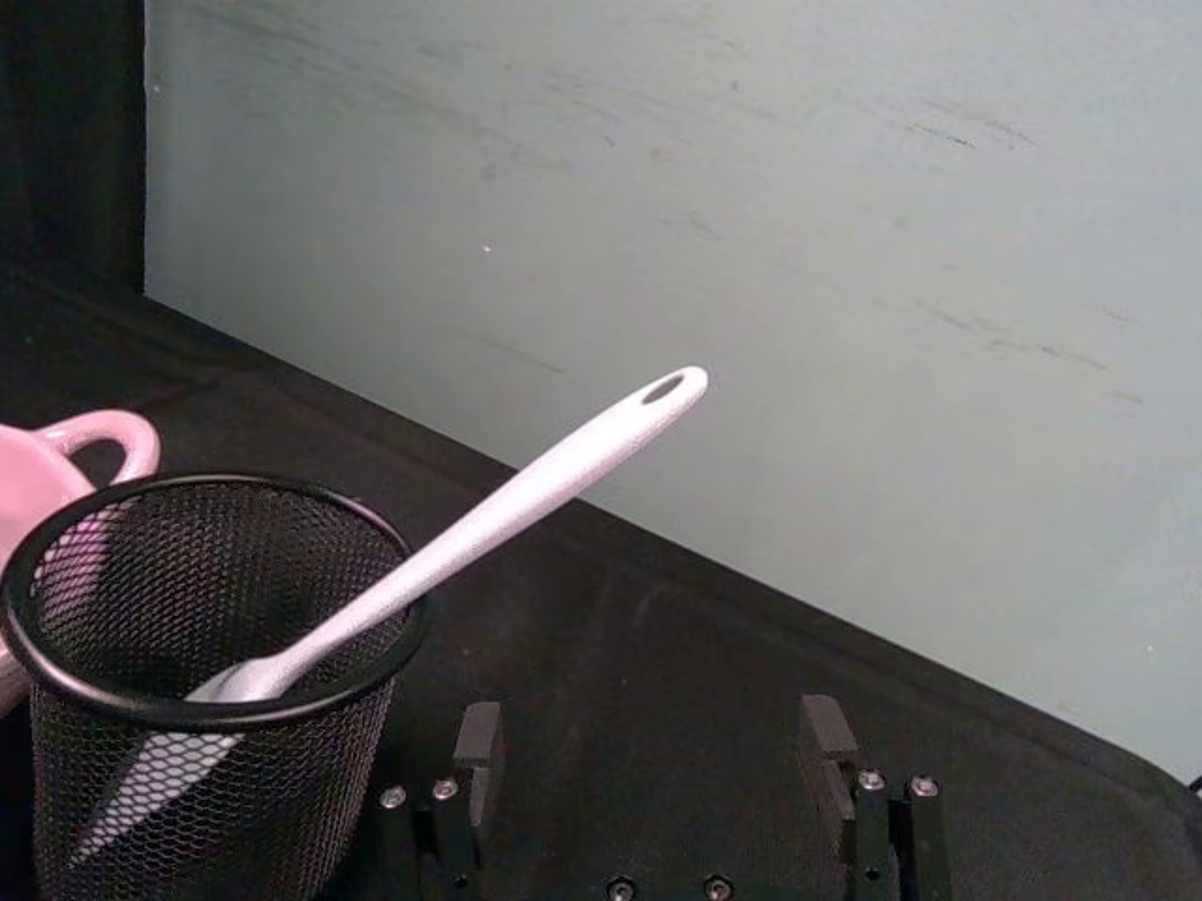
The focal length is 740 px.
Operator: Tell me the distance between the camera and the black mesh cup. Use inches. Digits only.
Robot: 8.1
